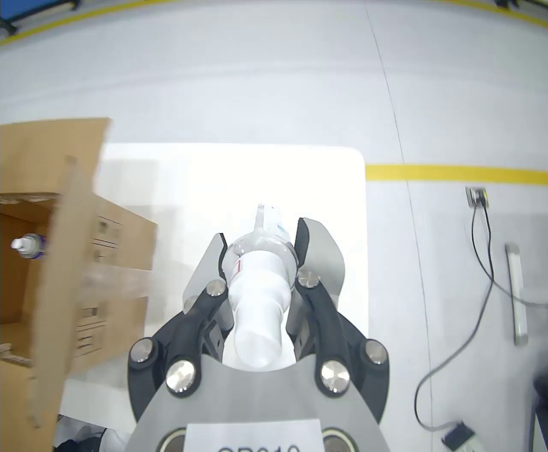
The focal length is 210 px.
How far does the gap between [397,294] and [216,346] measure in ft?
3.546

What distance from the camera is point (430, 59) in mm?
1291

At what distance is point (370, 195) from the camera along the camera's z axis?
1.059 m

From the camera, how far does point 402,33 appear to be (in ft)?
4.426

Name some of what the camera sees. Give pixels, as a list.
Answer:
- white bottle [256, 295]

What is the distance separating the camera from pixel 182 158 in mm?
454

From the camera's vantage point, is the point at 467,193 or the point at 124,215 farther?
the point at 467,193

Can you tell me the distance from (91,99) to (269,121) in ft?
3.889

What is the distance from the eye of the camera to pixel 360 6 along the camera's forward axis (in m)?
1.417

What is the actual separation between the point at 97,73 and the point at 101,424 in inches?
75.97

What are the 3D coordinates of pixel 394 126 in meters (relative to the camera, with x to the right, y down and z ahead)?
(0.750, -0.576, 1.175)

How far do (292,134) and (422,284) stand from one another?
101.3 centimetres

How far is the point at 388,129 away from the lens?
116.9cm

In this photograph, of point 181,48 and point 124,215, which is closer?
point 124,215

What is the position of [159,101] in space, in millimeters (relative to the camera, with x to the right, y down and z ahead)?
(-674, -764, 1255)

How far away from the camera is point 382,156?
112.9 cm

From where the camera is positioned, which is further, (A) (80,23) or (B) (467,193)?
(A) (80,23)

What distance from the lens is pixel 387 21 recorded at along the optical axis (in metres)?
1.376
